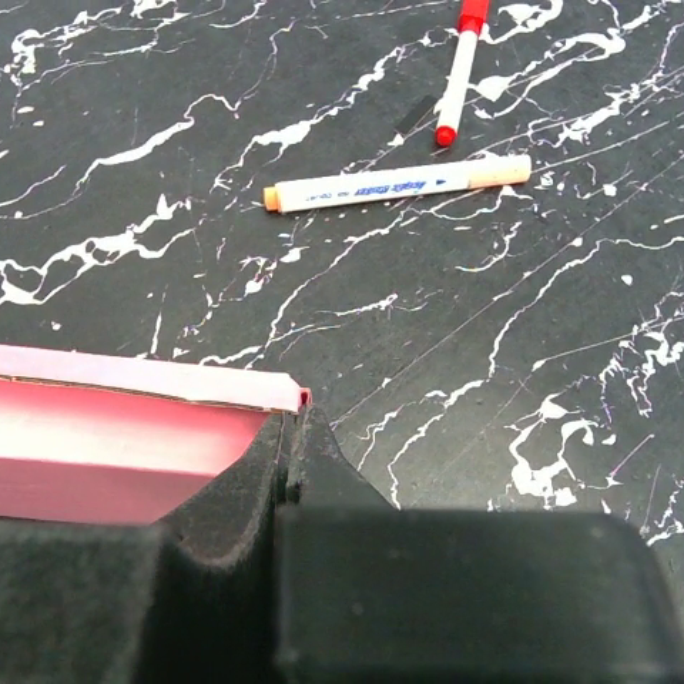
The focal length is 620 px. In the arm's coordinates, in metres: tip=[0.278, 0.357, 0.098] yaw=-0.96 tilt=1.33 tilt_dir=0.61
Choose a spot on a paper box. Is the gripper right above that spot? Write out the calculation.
Paper box: at (4, 431)
Going straight down, the gripper lands at: (301, 499)
Error right in the image ≈ -0.070 m
Error up in the image ≈ -0.001 m
Image right, in the arm's axes = (cos(yaw), sin(yaw)) = (cos(-0.96), sin(-0.96)) = (0.574, -0.819)
Image up, in the arm's axes = (-sin(yaw), cos(yaw)) = (0.819, 0.574)
Move = error right × image right + error up × image up = -0.070 × (0.574, -0.819) + (-0.001) × (0.819, 0.574) = (-0.041, 0.057) m
Goal = tip + move = (0.278, 0.357) + (-0.041, 0.057) = (0.237, 0.414) m
Length of the move = √((-0.041)² + 0.057²) = 0.070 m
Lined up (within 0.02 m)? 0.070 ≥ 0.02, so no
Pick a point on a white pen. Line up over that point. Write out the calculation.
White pen: at (332, 191)
Going straight down, the gripper lands at: (301, 499)
Error right in the image ≈ 0.013 m
Error up in the image ≈ 0.132 m
Image right, in the arm's axes = (cos(yaw), sin(yaw)) = (cos(-0.96), sin(-0.96)) = (0.574, -0.819)
Image up, in the arm's axes = (-sin(yaw), cos(yaw)) = (0.819, 0.574)
Move = error right × image right + error up × image up = 0.013 × (0.574, -0.819) + 0.132 × (0.819, 0.574) = (0.116, 0.065) m
Goal = tip + move = (0.278, 0.357) + (0.116, 0.065) = (0.394, 0.422) m
Length of the move = √(0.116² + 0.065²) = 0.133 m
Lined up before the move (within 0.02 m)? 0.133 ≥ 0.02, so no
